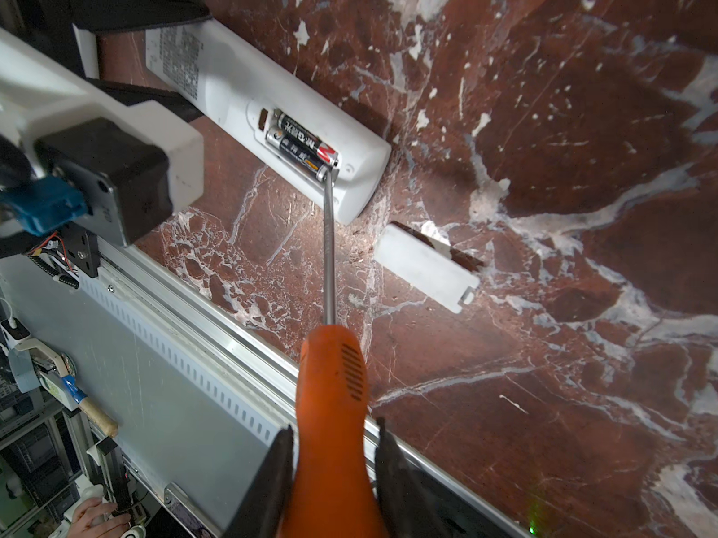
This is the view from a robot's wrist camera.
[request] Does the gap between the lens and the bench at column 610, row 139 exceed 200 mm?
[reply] nope
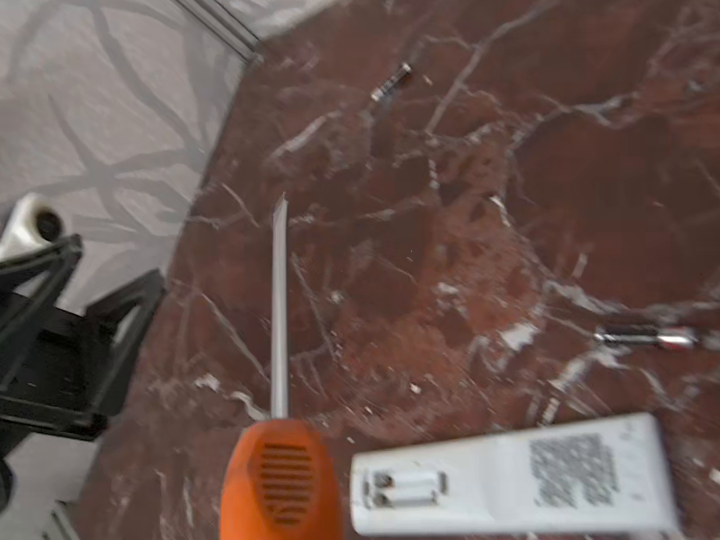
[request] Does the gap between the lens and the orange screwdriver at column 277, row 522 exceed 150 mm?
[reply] nope
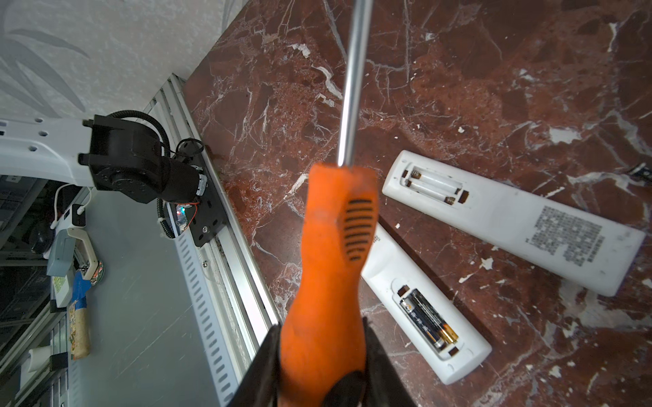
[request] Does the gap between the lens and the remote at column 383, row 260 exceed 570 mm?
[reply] nope
